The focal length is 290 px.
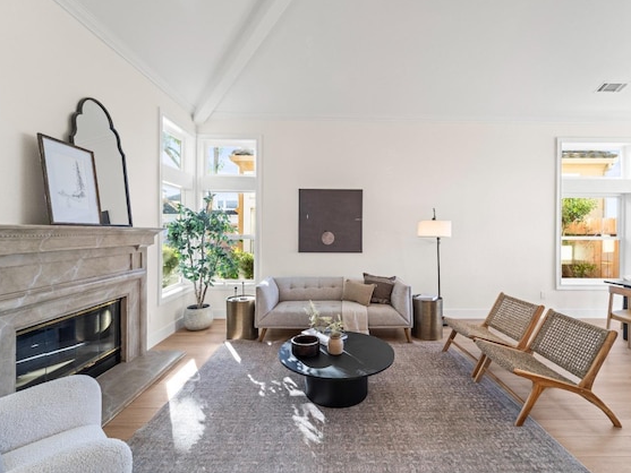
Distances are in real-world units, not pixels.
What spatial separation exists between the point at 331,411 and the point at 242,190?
339 centimetres

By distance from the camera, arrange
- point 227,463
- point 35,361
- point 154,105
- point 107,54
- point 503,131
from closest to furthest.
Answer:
point 227,463, point 35,361, point 107,54, point 154,105, point 503,131

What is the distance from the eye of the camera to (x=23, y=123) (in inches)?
84.3

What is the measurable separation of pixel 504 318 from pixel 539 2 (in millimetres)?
3193

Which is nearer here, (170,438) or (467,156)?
(170,438)

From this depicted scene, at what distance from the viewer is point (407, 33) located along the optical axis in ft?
10.4

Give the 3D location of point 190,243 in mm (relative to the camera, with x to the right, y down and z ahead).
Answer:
(-1693, 100, 4140)

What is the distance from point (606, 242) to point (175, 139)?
683 centimetres

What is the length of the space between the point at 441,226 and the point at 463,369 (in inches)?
68.8

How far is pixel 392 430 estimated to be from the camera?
1999 mm

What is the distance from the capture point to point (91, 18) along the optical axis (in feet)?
8.51

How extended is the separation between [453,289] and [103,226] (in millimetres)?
4433

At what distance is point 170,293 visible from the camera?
3986 millimetres

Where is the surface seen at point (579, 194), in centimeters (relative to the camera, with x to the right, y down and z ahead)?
(415, -67, 436)

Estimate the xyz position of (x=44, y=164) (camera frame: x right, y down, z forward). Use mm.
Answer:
(-1893, -507, 2179)

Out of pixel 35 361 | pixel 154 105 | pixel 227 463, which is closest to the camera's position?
pixel 227 463

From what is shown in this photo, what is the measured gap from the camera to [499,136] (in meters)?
4.36

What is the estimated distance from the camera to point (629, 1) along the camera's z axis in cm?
271

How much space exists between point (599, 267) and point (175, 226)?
21.1 ft

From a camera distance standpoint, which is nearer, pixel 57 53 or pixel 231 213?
pixel 57 53

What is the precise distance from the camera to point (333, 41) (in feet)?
10.9

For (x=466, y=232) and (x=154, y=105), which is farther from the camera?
(x=466, y=232)

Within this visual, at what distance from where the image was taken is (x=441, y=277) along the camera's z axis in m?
4.43
